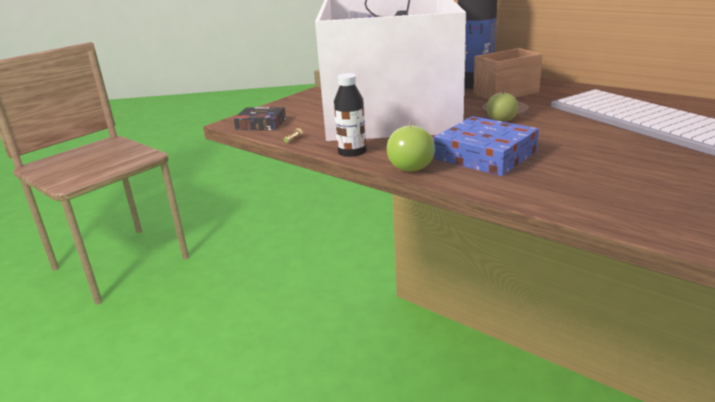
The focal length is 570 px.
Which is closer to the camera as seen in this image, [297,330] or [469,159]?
[469,159]

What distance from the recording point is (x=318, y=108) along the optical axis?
1276mm

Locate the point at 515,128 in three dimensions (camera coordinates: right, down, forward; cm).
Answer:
(26.6, -12.2, 96.1)

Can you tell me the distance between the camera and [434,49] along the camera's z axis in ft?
3.302

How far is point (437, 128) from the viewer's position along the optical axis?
1072mm

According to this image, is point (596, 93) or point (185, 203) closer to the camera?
point (596, 93)

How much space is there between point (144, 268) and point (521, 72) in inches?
67.93

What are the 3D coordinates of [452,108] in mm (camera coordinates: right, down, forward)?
(177, -171, 1055)

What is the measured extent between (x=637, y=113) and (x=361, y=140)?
52.2cm

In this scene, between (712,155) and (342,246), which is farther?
(342,246)

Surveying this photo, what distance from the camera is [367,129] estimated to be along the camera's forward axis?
3.527 feet

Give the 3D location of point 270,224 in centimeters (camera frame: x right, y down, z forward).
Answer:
(-39.7, 10.7, 258.7)

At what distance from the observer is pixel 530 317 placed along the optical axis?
169.2 cm

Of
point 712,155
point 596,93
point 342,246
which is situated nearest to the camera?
point 712,155

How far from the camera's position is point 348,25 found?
98.9 cm

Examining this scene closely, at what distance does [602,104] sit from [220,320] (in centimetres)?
142.6

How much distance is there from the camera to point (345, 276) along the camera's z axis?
2177 mm

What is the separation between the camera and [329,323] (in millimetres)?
1931

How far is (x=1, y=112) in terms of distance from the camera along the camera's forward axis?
2048mm

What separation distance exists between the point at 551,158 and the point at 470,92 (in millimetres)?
408

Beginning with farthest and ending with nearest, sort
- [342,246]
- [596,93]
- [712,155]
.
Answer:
[342,246]
[596,93]
[712,155]

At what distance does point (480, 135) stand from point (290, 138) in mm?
358

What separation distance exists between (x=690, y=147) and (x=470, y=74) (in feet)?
1.701
